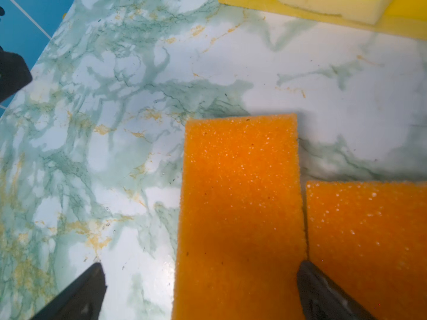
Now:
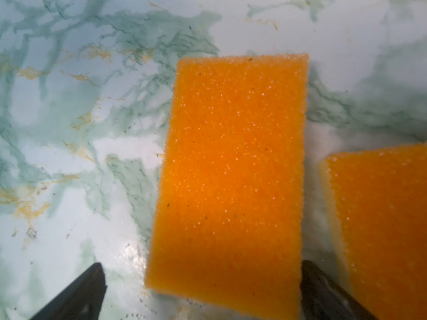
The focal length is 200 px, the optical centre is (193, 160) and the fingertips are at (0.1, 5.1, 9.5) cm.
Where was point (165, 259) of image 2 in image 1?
[189, 305]
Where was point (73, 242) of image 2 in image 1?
[127, 274]
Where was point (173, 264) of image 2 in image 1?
[196, 309]
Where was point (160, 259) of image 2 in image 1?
[184, 305]
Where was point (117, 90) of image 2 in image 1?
[165, 147]
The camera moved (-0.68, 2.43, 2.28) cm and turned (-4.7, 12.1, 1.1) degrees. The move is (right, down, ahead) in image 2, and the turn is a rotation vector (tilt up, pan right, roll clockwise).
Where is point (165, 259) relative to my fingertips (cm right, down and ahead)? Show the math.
Match in image 1: (189, 305)
Lens distortion: small, but non-square pixels can throw off triangulation
Depth by eye: about 9.8 cm
Right of the camera: about -1.4 cm
Down from the camera: about 4.5 cm
Offset = (right, down, depth) - fingertips = (-1.4, 4.5, 9.8) - (0.1, 5.1, 9.5) = (-1.5, -0.6, 0.3) cm
Between the fingers? yes
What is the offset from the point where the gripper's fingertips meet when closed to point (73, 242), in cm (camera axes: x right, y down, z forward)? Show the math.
Match in image 1: (127, 274)
Lens distortion: small, but non-square pixels can throw off triangulation
Depth by eye: about 13.5 cm
Right of the camera: about -8.1 cm
Down from the camera: about 5.2 cm
Offset = (right, down, depth) - fingertips = (-8.1, 5.2, 13.5) - (0.1, 5.1, 9.5) = (-8.2, 0.1, 4.0) cm
Between the fingers? no
